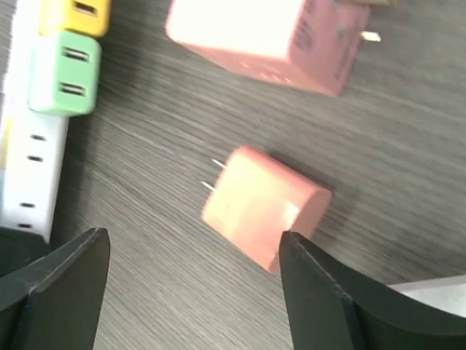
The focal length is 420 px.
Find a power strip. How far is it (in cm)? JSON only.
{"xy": [31, 138], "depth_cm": 25.6}
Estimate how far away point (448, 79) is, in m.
0.17
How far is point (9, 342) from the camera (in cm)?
7.6
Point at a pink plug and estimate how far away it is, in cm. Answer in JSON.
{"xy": [274, 5], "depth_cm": 14.6}
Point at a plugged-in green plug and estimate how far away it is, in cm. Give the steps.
Position in the image: (65, 63)
Opposite edges: (60, 114), (68, 31)
Size in pixels = √((68 - 60)² + (114 - 31)²) = 83 px
True size ≈ 4.3 cm
Depth = focal length · true size / size in pixels = 420 · 4.3 / 83 = 21.8 cm
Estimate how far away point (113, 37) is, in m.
0.29
